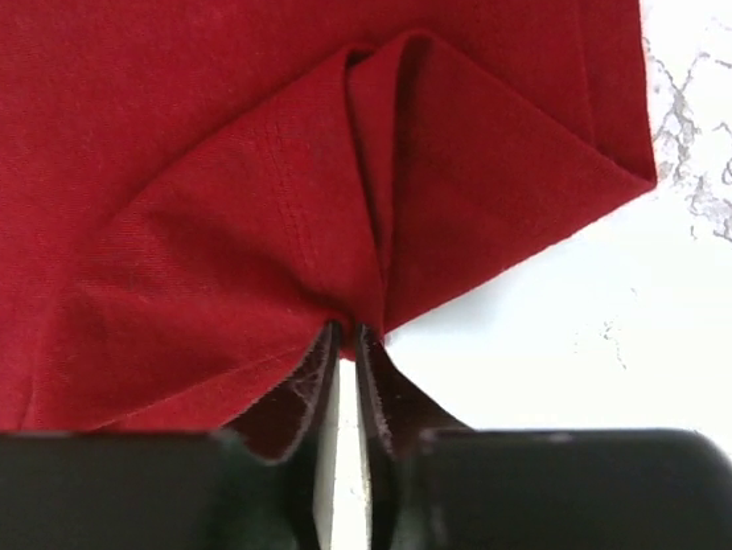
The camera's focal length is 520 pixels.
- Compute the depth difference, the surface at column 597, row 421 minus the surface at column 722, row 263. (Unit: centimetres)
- Subtracting the depth of the surface at column 722, row 263 from that of the surface at column 597, row 421 gives 2.9cm.
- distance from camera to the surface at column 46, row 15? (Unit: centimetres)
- The surface at column 46, row 15 is at a depth of 12.7cm.
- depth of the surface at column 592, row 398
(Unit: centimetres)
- The range from the camera to the surface at column 592, row 398 is 15.9cm.
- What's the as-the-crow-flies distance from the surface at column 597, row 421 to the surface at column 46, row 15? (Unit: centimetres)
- From the surface at column 597, row 421 to the surface at column 46, row 15 it is 19.3cm.
